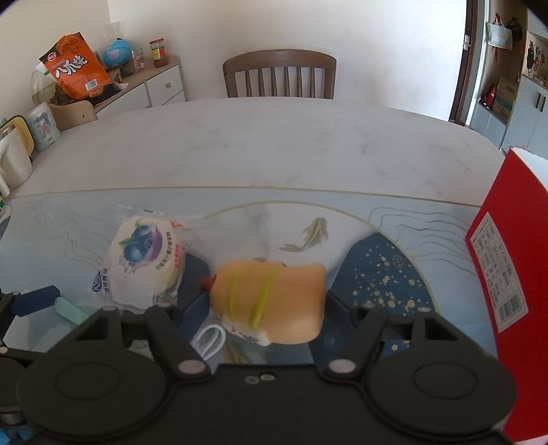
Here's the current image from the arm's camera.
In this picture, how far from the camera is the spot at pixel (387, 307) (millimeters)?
approximately 169 mm
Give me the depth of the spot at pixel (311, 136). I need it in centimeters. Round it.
approximately 34 cm
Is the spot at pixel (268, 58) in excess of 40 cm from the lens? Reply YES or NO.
YES
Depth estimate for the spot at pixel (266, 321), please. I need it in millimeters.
approximately 114 mm
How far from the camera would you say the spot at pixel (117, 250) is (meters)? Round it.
approximately 0.16 m
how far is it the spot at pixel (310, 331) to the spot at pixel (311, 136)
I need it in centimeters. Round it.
approximately 30 cm
